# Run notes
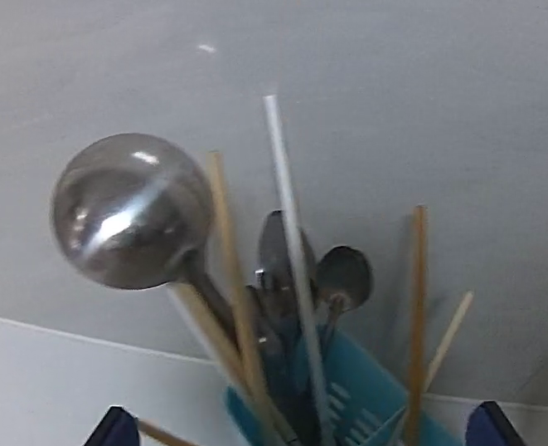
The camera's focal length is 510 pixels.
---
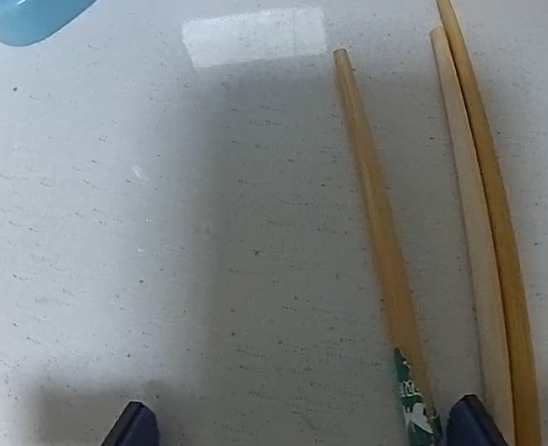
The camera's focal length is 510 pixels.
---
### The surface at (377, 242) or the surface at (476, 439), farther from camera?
The surface at (377, 242) is the more distant one.

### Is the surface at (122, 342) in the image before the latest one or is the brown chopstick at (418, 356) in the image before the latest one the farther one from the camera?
My answer is the surface at (122, 342) in the image before the latest one.

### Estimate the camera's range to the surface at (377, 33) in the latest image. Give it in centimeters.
15.7 centimetres, roughly.

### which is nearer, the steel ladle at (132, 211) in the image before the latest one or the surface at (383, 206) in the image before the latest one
The steel ladle at (132, 211) in the image before the latest one is closer.

